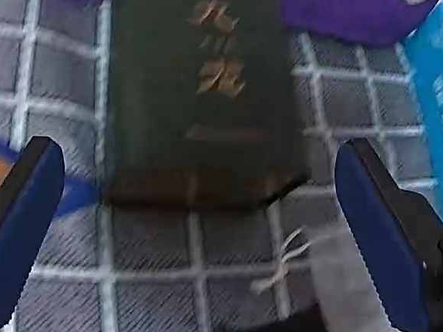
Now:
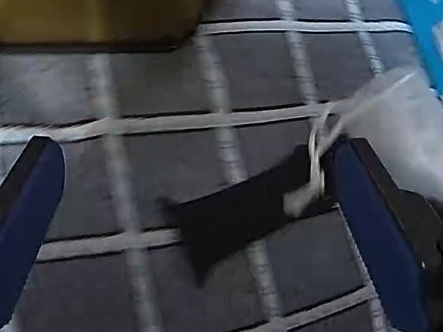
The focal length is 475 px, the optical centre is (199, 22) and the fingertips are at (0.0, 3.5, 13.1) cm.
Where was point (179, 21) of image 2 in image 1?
[258, 197]
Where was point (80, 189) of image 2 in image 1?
[177, 317]
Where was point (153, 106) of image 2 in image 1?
[231, 256]
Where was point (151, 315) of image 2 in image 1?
out of view
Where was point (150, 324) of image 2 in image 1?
out of view
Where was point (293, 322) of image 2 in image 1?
out of view
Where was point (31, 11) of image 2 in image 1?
[143, 180]
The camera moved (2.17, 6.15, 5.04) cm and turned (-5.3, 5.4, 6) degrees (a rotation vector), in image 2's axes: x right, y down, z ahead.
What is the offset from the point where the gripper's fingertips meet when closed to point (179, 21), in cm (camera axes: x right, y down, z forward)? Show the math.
Match in image 1: (258, 197)
Lens distortion: too large to triangulate
Estimated depth ~ 16.9 cm
Right of the camera = (x - centre x) * depth / focal length = (179 - 199) * 16.9 / 475 = -0.7 cm
Down from the camera = (y - centre y) * depth / focal length = (21 - 22) * 16.9 / 475 = 0.0 cm
From the fingertips = (right, down, depth) - fingertips = (-0.7, 0.0, 16.9) - (0.0, 3.5, 13.1) = (-0.7, -3.5, 3.8) cm
Between the fingers? no
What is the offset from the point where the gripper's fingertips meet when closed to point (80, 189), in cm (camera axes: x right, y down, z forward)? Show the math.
Match in image 1: (177, 317)
Lens distortion: too large to triangulate
Estimated depth ~ 14.1 cm
Right of the camera ~ -3.8 cm
Down from the camera ~ 5.3 cm
From the fingertips = (right, down, depth) - fingertips = (-3.8, 5.3, 14.1) - (0.0, 3.5, 13.1) = (-3.8, 1.8, 1.0) cm
Between the fingers? no
